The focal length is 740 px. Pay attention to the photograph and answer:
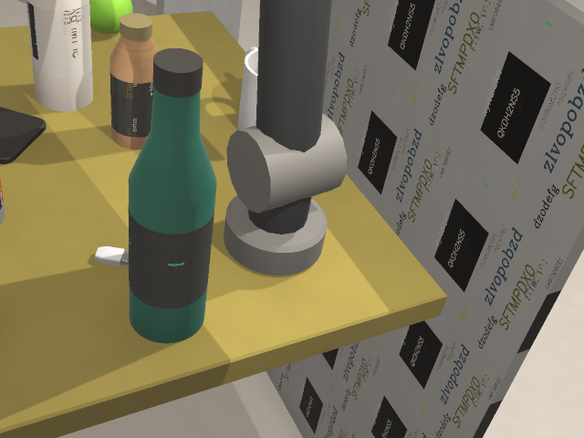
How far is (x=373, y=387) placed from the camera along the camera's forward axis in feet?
3.604

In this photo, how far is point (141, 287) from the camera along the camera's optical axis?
547mm

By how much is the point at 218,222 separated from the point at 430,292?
0.205 m

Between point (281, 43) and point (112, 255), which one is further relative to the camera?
point (112, 255)

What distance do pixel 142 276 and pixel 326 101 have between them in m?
0.579

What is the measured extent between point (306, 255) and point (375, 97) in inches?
14.27

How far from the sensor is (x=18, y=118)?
2.498 ft

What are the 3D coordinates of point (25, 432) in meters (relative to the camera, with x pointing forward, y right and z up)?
(0.517, -0.184, -0.147)

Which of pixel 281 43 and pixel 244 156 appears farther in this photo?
pixel 244 156

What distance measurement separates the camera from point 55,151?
0.742 metres

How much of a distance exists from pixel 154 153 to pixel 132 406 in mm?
199

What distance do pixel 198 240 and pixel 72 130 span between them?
318 mm

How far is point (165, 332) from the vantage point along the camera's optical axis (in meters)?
0.572

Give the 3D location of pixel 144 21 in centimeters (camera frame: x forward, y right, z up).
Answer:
(69.8, -13.8, 18.5)

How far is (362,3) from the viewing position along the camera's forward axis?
0.924 metres

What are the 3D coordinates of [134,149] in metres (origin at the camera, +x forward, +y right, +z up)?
(0.762, -0.161, 0.071)

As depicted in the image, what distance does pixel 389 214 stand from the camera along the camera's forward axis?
966mm

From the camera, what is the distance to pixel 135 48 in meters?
0.698

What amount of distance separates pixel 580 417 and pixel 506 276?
884mm

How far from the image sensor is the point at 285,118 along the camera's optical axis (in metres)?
0.573
